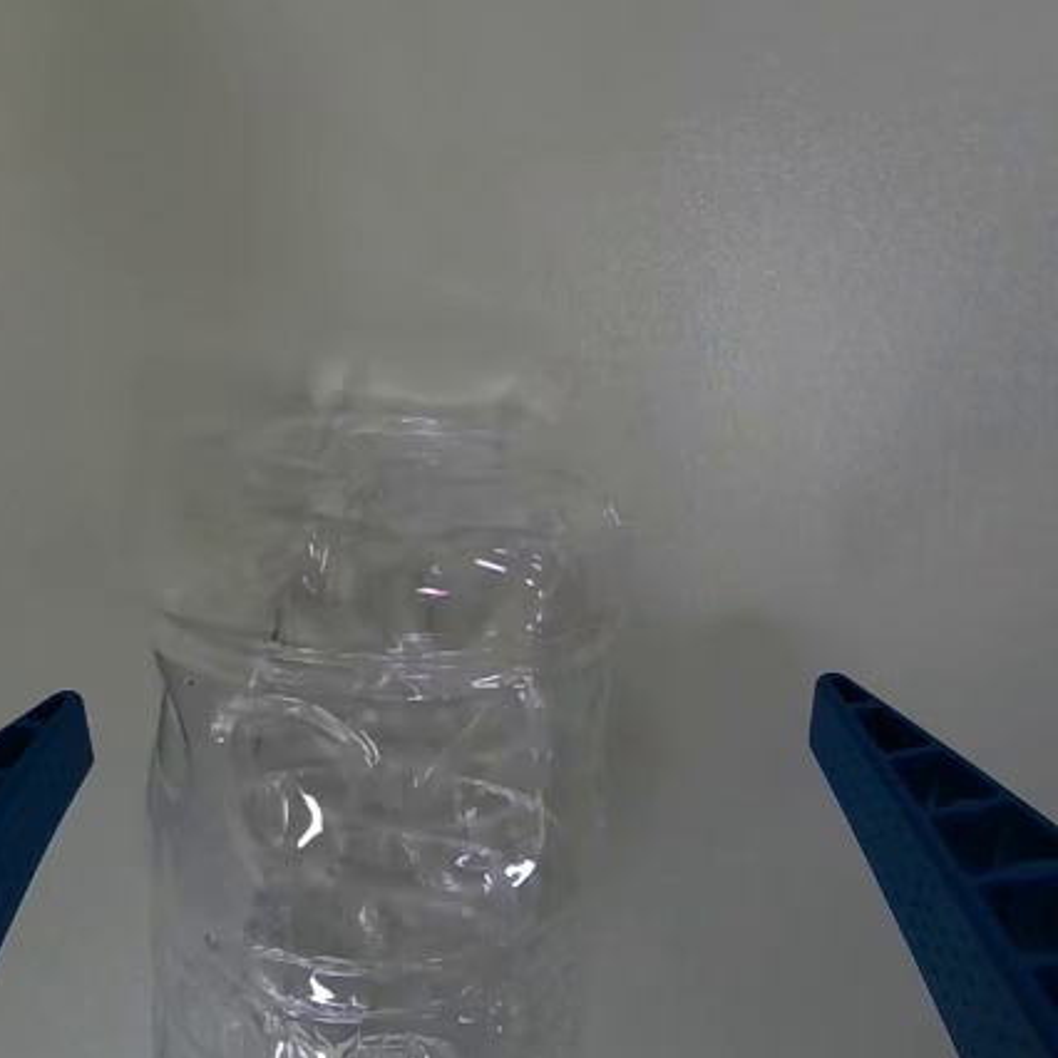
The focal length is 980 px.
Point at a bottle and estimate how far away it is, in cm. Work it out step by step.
Pixel: (373, 791)
Edge pixels: (151, 812), (595, 834)
Span in the image = sqrt((595 - 151)^2 + (834 - 812)^2) = 445 px
Real span: about 7.8 cm
Distance from the camera = focal length * real span / span in the image = 980 * 7.8 / 445 = 17.2 cm
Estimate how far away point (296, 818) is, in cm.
16.4
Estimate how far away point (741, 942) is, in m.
0.170
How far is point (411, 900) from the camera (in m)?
0.164
